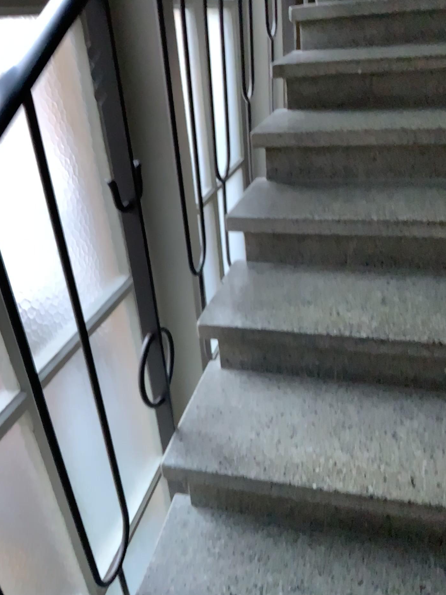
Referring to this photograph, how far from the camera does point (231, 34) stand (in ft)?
9.37

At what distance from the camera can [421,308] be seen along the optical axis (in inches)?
48.9

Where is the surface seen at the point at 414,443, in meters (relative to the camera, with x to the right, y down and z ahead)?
(0.40, 0.31, 1.09)

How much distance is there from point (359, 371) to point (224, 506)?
17.9 inches

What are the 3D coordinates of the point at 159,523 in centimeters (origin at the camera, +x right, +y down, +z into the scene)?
(-26, 94, 216)

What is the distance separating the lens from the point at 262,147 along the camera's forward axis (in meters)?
1.70

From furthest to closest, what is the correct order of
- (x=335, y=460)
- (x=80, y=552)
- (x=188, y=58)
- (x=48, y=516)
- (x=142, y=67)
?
(x=188, y=58) > (x=142, y=67) > (x=48, y=516) > (x=335, y=460) > (x=80, y=552)

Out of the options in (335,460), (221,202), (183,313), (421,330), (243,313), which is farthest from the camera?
(221,202)

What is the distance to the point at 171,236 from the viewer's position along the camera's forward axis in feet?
6.04

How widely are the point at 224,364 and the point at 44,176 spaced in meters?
0.77

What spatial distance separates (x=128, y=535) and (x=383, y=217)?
1.39 m

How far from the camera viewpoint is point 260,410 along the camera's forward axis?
1.23 meters

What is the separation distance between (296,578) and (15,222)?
3.29ft

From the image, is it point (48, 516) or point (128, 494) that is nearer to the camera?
point (48, 516)

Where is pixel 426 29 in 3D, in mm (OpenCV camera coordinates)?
(755, -993, 1911)

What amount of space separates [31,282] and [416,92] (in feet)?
4.59

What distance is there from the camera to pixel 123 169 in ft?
3.02

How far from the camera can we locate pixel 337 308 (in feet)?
4.18

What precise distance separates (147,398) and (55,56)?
1049 mm

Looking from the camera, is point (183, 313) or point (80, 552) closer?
point (80, 552)

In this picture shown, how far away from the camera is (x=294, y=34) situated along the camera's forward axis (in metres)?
2.07

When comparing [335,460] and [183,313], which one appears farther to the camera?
[183,313]

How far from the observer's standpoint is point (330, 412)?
3.94 feet
